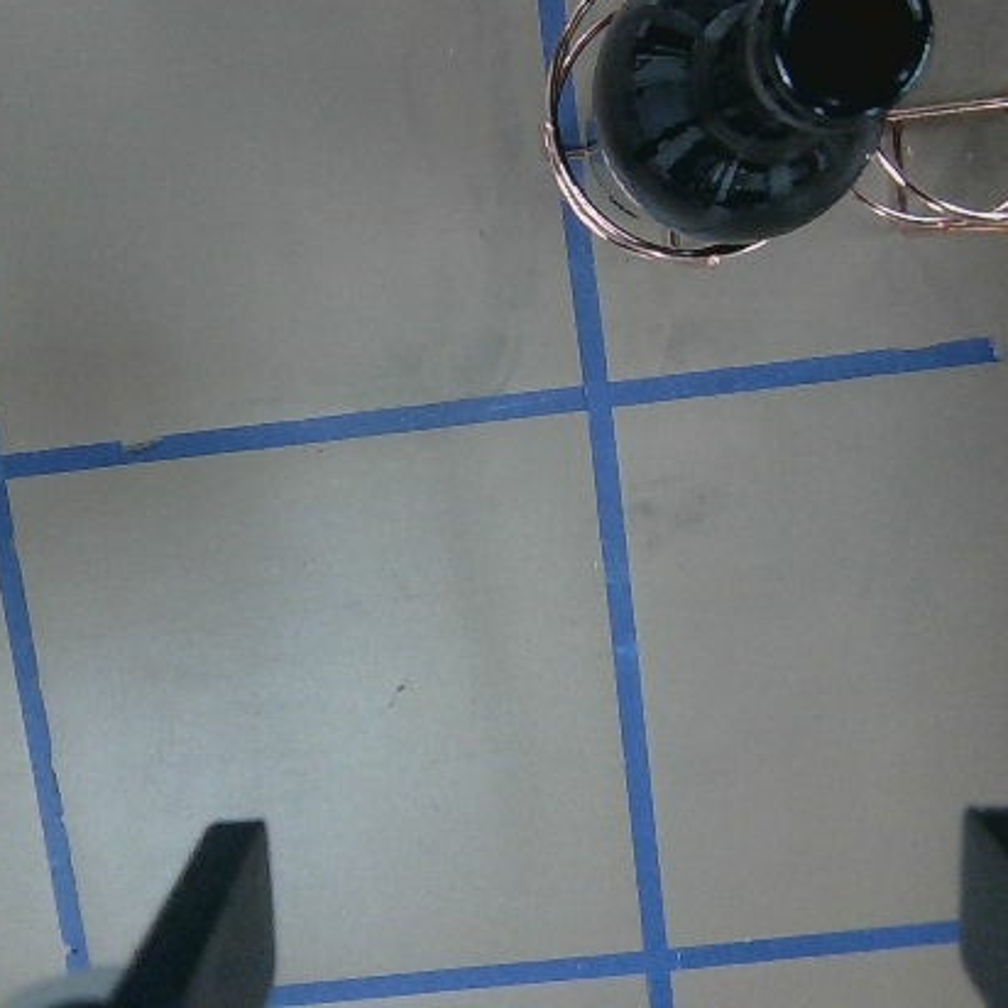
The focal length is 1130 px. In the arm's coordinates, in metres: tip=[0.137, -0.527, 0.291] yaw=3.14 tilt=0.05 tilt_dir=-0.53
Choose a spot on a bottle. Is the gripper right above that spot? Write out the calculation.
Bottle: at (754, 67)
Going straight down, the gripper lands at: (586, 516)
Offset right in the image: about 0.026 m
Offset up in the image: about 0.114 m
Image right, in the arm's axes = (cos(yaw), sin(yaw)) = (cos(3.14), sin(3.14)) = (-1.000, 0.002)
Image up, in the arm's axes = (-sin(yaw), cos(yaw)) = (-0.002, -1.000)
Move = offset right * image right + offset up * image up = 0.026 * (-1.000, 0.002) + 0.114 * (-0.002, -1.000) = (-0.026, -0.114) m
New position = tip + move = (0.137, -0.527) + (-0.026, -0.114) = (0.111, -0.641) m
Length of the move = sqrt((-0.026)^2 + (-0.114)^2) = 0.117 m
Lined up (within 0.02 m)? 0.117 >= 0.02, so no
